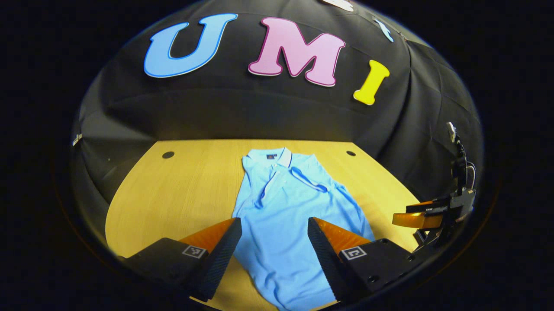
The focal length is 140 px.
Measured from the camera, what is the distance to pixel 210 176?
1.196ft

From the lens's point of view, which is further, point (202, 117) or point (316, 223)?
point (202, 117)

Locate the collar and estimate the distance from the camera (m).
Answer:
(283, 158), 0.504 m

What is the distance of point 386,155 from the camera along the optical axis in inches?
27.98

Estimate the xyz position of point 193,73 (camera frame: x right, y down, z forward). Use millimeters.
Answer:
(-272, -317, 310)

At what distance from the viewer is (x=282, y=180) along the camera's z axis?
0.39m

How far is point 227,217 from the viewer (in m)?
0.26

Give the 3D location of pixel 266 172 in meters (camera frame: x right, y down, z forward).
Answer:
(-0.028, 0.049, 0.417)

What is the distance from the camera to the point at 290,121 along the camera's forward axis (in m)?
0.57

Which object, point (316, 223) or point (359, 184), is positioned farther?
point (359, 184)

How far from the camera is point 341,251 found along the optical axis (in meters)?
0.07

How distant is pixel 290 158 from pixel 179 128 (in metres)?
0.49

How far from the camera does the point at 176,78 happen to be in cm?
29.8

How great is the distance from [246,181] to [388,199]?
48.7cm

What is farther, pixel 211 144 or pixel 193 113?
pixel 211 144

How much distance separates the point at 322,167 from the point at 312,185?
11.8cm

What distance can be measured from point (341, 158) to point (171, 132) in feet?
2.53

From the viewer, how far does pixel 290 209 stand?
30.2 cm
